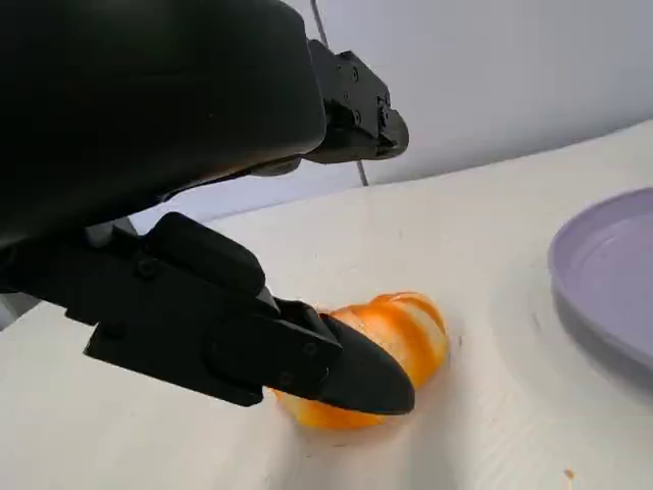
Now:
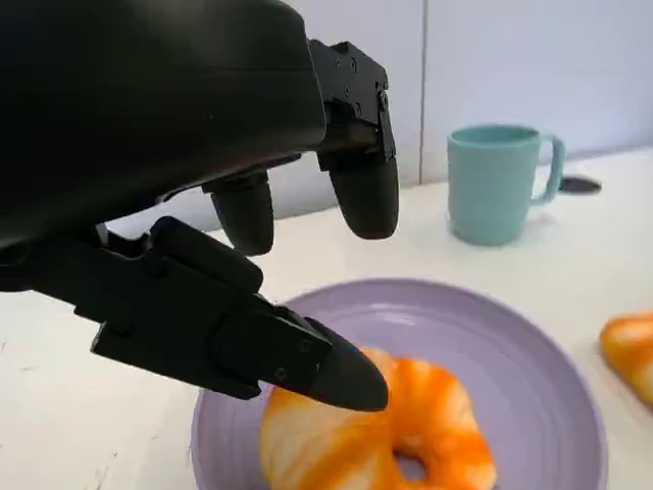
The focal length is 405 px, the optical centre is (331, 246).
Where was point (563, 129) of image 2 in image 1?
out of view
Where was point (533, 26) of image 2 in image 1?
out of view
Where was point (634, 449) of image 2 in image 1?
out of view
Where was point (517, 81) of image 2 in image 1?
out of view
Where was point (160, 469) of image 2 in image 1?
[517, 343]
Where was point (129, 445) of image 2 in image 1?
[476, 326]
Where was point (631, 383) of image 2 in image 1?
out of view
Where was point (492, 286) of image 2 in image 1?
out of view
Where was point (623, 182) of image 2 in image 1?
out of view
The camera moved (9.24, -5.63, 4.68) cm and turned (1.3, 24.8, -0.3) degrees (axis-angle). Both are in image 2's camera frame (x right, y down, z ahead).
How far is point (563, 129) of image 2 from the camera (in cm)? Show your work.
Match in image 1: out of view, so can't triangulate
Depth ≈ 52.8 cm
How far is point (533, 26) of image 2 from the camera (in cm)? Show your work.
Match in image 1: out of view, so can't triangulate
Depth ≈ 44.0 cm
